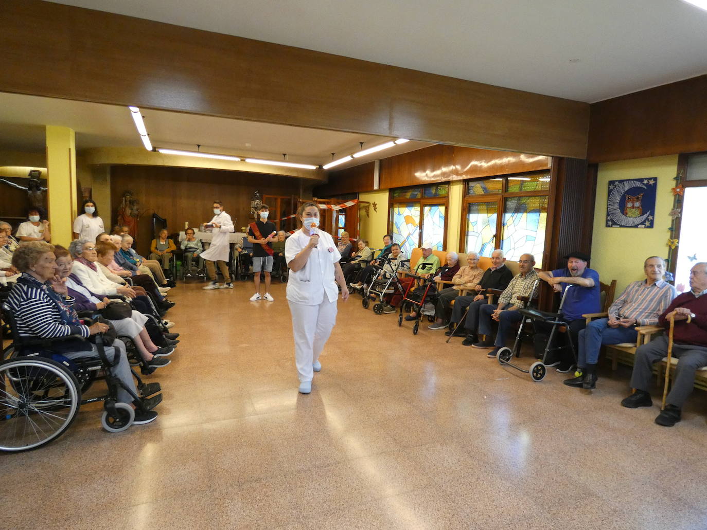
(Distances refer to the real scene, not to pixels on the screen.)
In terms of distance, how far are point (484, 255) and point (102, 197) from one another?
9363 millimetres

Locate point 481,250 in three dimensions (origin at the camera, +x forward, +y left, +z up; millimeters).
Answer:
(7148, -2139, 250)

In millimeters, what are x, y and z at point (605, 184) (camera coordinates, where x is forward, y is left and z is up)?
(4988, -2940, 937)

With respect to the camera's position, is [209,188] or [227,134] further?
[209,188]

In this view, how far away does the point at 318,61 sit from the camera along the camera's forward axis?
369 cm

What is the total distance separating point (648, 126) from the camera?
434 centimetres

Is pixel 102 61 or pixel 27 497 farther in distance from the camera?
pixel 102 61

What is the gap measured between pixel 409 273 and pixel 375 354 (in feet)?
8.58

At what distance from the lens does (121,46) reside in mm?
3107

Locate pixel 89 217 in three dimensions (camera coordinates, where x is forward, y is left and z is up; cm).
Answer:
(759, 468, 85)

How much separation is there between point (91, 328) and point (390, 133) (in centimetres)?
288

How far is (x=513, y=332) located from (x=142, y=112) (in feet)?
20.4

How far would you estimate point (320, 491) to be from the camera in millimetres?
2279

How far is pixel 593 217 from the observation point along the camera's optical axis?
5098 mm

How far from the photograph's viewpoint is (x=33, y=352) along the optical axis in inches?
103

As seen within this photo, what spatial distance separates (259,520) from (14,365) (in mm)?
1629

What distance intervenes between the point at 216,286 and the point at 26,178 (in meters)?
5.14

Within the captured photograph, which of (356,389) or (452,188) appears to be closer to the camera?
(356,389)

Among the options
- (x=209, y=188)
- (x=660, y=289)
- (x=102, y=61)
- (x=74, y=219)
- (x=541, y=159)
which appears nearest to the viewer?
(x=102, y=61)

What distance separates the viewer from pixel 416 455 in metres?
2.66

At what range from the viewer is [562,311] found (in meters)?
4.55

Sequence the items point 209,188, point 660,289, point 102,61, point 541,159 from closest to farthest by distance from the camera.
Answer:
point 102,61, point 660,289, point 541,159, point 209,188

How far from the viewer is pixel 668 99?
4164 mm
